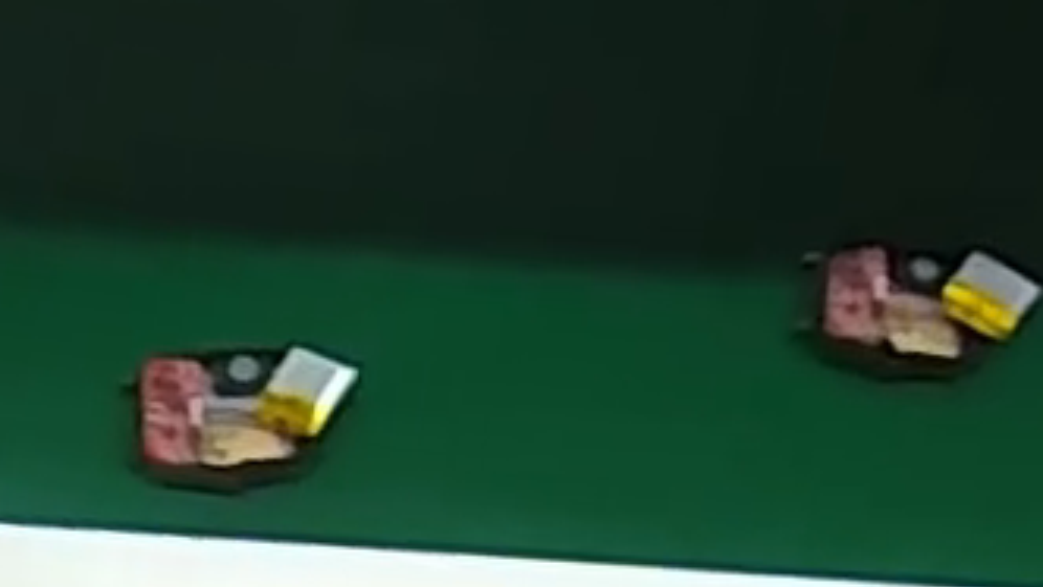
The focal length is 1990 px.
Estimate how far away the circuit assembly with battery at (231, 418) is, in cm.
50.5
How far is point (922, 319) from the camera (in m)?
0.518
